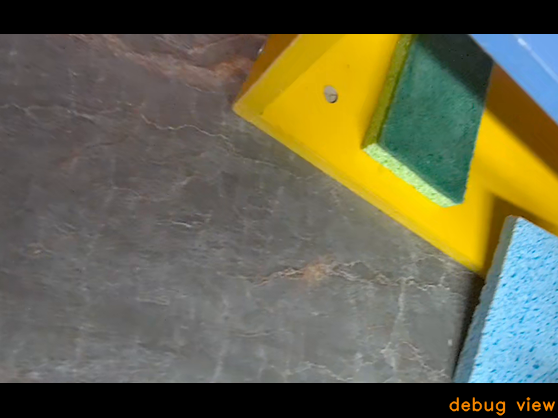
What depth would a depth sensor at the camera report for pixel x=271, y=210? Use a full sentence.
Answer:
From the viewpoint of this photo, pixel x=271, y=210 is 239 millimetres away.
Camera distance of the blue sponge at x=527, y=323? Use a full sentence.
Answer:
The camera sees the blue sponge at x=527, y=323 at a depth of 260 millimetres.
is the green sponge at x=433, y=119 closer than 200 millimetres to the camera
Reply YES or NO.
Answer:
NO.
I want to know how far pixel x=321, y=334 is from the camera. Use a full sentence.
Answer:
In this image, the depth of pixel x=321, y=334 is roughly 240 millimetres.
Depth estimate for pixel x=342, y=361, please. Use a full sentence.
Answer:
The z-distance from the camera to pixel x=342, y=361 is 242 millimetres.
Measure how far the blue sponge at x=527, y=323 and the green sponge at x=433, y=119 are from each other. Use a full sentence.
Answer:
Measured in 3D, the distance from the blue sponge at x=527, y=323 to the green sponge at x=433, y=119 is 137 millimetres.
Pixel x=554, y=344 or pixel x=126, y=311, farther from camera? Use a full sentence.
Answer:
In terms of distance to the camera, between pixel x=554, y=344 and pixel x=126, y=311 the larger belongs to pixel x=554, y=344.
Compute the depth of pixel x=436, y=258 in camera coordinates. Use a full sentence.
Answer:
The camera's distance to pixel x=436, y=258 comes out to 281 millimetres.
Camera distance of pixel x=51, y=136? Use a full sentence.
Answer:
From the look of it, pixel x=51, y=136 is 205 millimetres from the camera.
